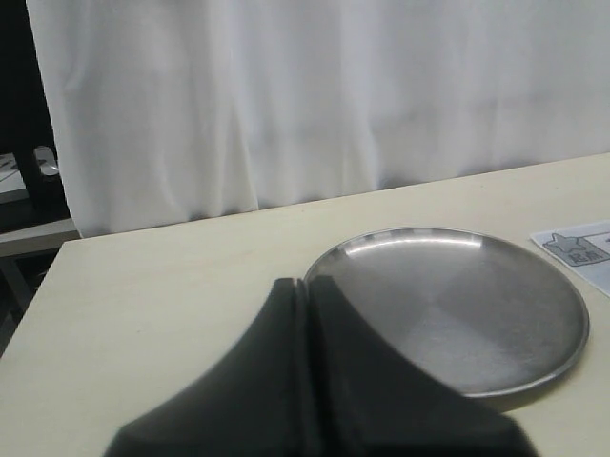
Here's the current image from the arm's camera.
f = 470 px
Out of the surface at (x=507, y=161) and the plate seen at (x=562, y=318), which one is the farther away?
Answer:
The more distant is the surface at (x=507, y=161).
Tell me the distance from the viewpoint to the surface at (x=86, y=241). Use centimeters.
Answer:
Roughly 65 centimeters from the viewpoint.
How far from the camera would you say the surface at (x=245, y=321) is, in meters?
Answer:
Close to 0.46 meters.
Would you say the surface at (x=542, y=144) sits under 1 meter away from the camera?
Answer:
Yes
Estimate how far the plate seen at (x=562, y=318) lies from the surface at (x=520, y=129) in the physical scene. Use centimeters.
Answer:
Looks like 41 centimeters.
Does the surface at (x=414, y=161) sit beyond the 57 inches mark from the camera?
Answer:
No
